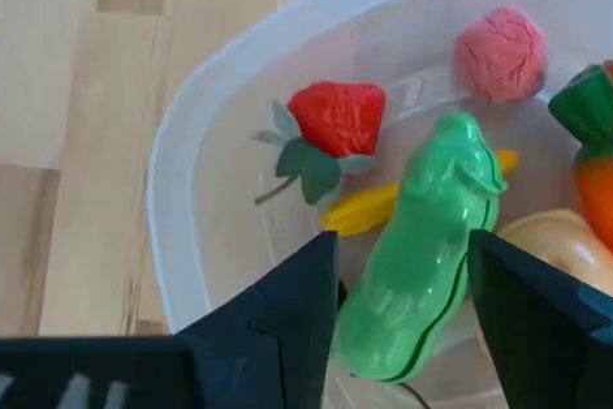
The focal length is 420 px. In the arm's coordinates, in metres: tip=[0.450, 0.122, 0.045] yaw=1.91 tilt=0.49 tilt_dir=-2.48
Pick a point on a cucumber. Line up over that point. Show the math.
Cucumber: at (428, 242)
Spot straight below the gripper: (410, 247)
Gap right in the picture: about 0.005 m
Gap up in the picture: about 0.001 m
Picture right, in the arm's axes = (cos(yaw), sin(yaw)) = (cos(1.91), sin(1.91)) = (-0.333, 0.943)
Picture up, in the arm's axes = (-sin(yaw), cos(yaw)) = (-0.943, -0.333)
Move = gap right * picture right + gap up * picture up = 0.005 * (-0.333, 0.943) + 0.001 * (-0.943, -0.333) = (-0.003, 0.004) m
Goal = tip + move = (0.450, 0.122) + (-0.003, 0.004) = (0.447, 0.126) m
Distance to move = sqrt((-0.003)^2 + 0.004^2) = 0.005 m
Lined up before the move (within 0.02 m)? 0.005 < 0.02, so yes
